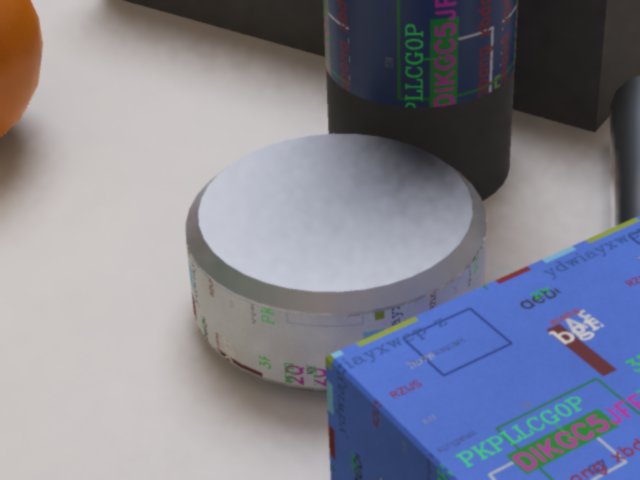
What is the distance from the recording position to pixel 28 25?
49.1cm

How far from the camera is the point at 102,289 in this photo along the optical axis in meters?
0.452

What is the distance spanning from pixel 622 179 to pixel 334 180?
0.089 meters

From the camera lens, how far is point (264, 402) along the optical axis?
409 mm

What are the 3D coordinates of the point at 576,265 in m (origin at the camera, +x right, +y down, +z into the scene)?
(0.057, 0.006, 0.335)

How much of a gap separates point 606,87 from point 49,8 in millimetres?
229

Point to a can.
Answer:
[327, 249]

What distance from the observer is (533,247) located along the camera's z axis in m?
0.461

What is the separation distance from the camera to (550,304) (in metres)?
0.324

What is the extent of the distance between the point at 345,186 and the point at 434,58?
0.160 feet

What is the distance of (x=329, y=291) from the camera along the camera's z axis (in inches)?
15.39

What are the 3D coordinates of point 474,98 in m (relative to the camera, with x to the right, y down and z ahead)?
(0.047, -0.043, 0.456)

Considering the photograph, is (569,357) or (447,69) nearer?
(569,357)

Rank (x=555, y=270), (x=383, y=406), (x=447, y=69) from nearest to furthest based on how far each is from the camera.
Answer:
1. (x=383, y=406)
2. (x=555, y=270)
3. (x=447, y=69)

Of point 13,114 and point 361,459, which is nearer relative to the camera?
point 361,459

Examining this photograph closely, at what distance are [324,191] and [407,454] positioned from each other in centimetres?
14.4

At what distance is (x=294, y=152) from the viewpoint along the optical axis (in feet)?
1.460

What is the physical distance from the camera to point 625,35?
50.8 cm
